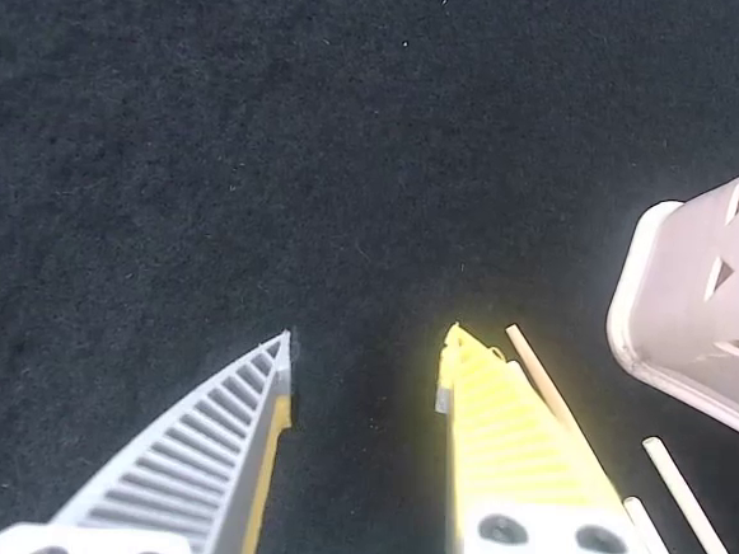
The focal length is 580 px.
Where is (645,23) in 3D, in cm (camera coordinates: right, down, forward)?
(11.3, -10.4, 23.8)

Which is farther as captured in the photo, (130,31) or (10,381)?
(130,31)

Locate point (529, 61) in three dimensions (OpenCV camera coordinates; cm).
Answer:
(6.1, -8.3, 22.2)

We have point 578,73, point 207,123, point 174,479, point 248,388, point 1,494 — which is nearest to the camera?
point 174,479

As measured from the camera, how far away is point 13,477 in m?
0.158

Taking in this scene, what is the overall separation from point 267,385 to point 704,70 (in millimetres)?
227

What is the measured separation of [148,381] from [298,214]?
0.069m

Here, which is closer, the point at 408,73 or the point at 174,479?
the point at 174,479

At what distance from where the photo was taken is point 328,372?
0.599 ft

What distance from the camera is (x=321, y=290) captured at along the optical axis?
187 millimetres

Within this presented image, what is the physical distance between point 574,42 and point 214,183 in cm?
15.1

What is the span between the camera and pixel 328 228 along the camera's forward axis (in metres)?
0.192

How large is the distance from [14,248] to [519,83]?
0.181m

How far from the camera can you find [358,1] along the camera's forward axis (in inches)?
8.33

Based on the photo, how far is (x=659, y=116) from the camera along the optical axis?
0.229m

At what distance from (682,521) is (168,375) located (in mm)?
173

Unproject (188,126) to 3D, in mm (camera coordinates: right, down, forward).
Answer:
(-59, -49, 188)

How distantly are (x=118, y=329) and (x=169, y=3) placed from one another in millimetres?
112

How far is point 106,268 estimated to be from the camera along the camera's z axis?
174 mm

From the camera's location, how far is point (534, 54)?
22.3 cm

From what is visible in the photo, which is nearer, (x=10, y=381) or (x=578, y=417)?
(x=10, y=381)

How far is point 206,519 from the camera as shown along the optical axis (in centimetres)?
8.2

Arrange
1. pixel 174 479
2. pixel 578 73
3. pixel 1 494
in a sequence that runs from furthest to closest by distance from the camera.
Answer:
pixel 578 73, pixel 1 494, pixel 174 479
